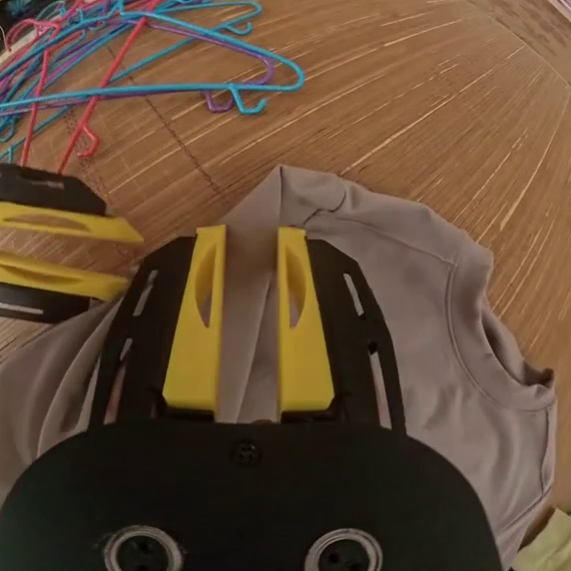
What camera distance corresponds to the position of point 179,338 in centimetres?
7.3

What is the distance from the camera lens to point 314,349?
77 mm

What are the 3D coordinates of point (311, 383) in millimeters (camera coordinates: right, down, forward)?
(7, 25, 70)

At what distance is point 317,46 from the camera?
26.4cm

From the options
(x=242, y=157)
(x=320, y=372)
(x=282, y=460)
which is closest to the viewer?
(x=282, y=460)

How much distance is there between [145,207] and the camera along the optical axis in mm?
219

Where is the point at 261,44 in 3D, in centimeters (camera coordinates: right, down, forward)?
(-2.0, -29.0, 26.0)

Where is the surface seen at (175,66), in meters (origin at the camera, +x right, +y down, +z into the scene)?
(-0.125, -0.255, 0.246)

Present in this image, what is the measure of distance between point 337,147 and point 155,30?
0.315m

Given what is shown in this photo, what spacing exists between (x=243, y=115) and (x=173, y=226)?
0.430ft

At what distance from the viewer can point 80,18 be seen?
0.224 m

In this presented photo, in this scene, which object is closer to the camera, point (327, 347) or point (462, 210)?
point (327, 347)

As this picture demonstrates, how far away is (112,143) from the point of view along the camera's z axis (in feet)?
0.746

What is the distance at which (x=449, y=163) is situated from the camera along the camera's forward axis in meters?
0.248

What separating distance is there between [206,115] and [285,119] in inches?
3.20

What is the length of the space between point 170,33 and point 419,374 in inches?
18.70

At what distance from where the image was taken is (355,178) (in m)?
0.235

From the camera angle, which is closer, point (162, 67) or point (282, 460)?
point (282, 460)

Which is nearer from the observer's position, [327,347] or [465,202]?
[327,347]

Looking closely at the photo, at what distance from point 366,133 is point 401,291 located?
6.12 inches

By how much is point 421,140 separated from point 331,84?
0.114m

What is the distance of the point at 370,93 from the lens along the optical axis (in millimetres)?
255

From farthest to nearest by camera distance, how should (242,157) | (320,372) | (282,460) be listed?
(242,157)
(320,372)
(282,460)
